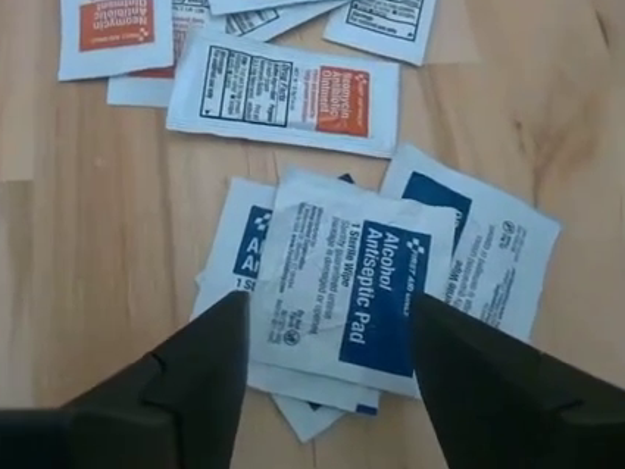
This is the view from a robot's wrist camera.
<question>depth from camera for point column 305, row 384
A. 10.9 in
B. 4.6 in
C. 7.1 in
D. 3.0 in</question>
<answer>B</answer>
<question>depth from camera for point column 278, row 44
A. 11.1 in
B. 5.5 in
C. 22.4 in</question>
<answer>B</answer>
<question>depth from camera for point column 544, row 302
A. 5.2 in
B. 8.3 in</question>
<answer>A</answer>
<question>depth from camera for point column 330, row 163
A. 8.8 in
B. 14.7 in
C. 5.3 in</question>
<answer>C</answer>
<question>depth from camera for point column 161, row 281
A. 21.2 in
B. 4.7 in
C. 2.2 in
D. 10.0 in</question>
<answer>B</answer>
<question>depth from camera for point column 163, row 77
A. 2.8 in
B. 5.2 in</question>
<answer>B</answer>
